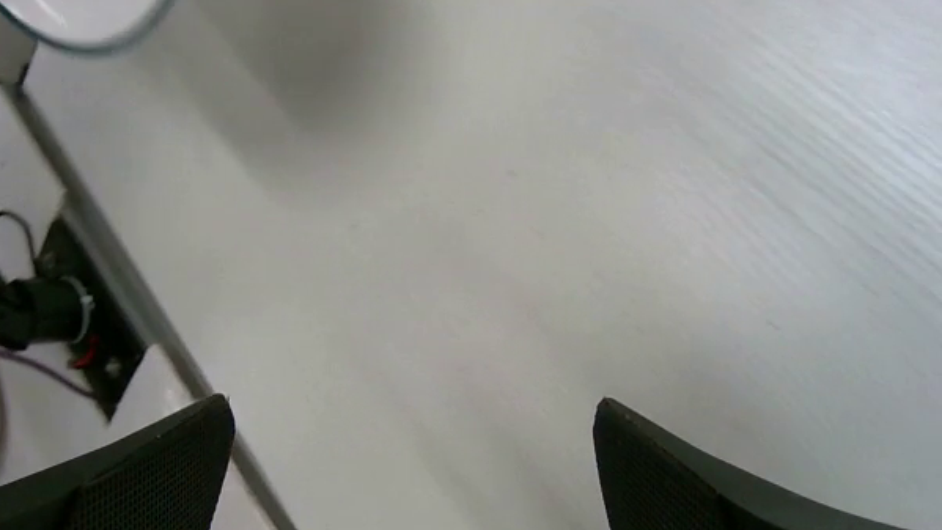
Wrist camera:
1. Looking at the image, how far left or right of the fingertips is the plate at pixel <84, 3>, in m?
0.161 left
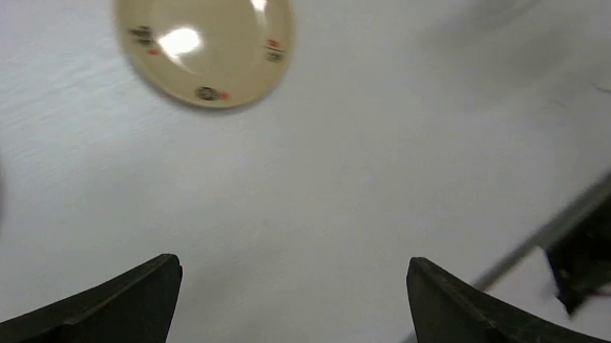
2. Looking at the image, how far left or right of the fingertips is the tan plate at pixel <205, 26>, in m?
0.086 left
